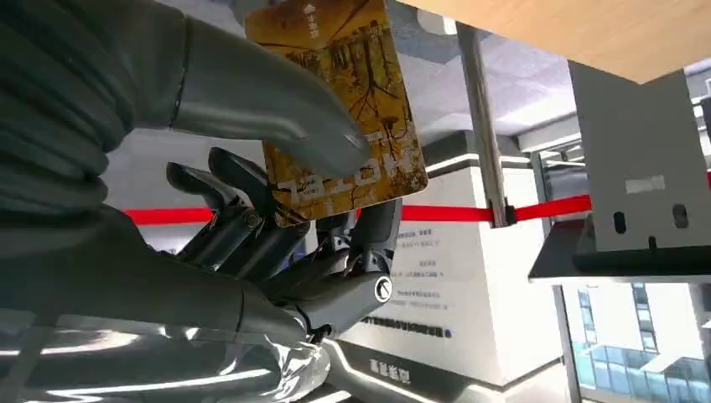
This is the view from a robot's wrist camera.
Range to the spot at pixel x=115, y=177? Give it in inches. 98.2 in.
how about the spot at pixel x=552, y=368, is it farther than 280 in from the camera No.
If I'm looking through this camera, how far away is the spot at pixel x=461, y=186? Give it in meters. 3.082 m.
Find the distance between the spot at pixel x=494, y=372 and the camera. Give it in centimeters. 287.3 cm.
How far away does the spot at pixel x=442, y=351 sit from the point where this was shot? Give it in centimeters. 331.5 cm.
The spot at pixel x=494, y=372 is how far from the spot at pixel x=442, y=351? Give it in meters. 0.541 m.
